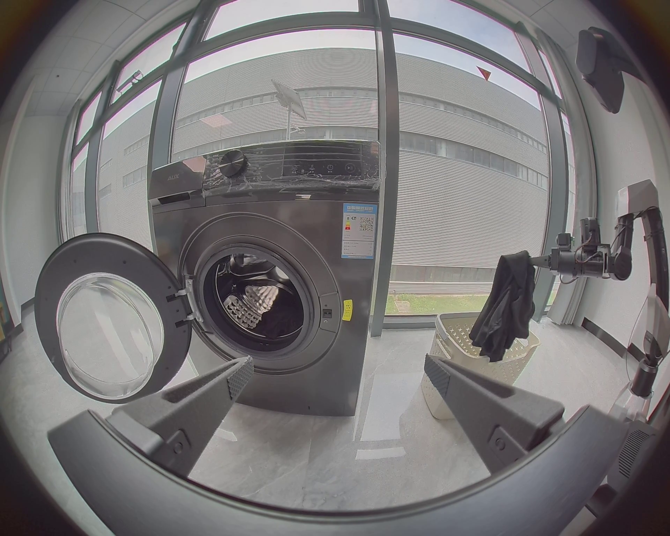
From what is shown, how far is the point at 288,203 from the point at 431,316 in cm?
116.0

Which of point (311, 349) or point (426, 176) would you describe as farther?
point (426, 176)

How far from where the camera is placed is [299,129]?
2.651ft

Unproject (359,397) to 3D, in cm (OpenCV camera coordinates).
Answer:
(10.3, 52.8, 64.0)

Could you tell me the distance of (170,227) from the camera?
1.180 feet

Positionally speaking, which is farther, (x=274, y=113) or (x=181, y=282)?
(x=274, y=113)

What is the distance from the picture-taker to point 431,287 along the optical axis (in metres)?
1.052

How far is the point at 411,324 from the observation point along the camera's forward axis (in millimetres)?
1090

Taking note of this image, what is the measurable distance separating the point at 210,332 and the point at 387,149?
1.020 meters

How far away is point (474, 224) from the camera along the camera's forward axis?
2.974 ft

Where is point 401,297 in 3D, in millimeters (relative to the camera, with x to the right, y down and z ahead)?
(414, 182, 1076)

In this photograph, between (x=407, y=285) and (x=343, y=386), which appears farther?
(x=407, y=285)

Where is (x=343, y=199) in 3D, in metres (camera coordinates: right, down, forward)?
(0.016, -0.130, 0.334)

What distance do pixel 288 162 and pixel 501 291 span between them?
574mm

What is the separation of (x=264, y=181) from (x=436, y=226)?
0.929 meters

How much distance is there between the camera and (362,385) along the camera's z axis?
70.1 cm

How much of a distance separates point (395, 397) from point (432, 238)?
826mm

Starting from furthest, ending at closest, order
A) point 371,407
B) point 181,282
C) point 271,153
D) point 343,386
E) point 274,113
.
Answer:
point 274,113, point 371,407, point 343,386, point 181,282, point 271,153

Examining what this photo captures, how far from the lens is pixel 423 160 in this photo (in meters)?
0.813

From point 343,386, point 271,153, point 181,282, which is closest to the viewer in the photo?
point 271,153

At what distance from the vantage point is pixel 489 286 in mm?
1044

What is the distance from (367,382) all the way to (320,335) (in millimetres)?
475

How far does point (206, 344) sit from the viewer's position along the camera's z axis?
1.525 feet
